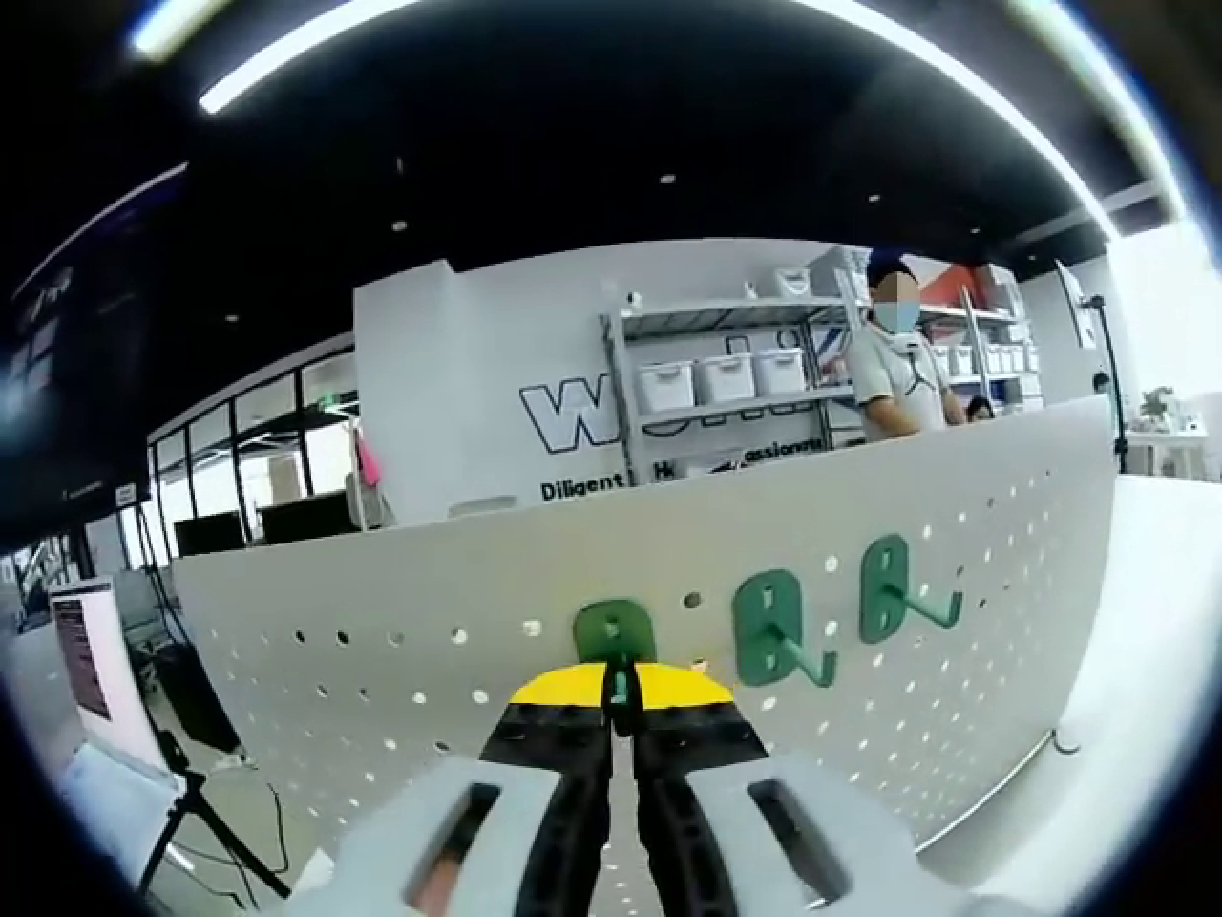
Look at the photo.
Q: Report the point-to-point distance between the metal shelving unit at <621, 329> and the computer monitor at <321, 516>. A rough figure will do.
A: 2712 mm
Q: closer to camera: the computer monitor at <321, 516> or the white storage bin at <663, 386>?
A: the white storage bin
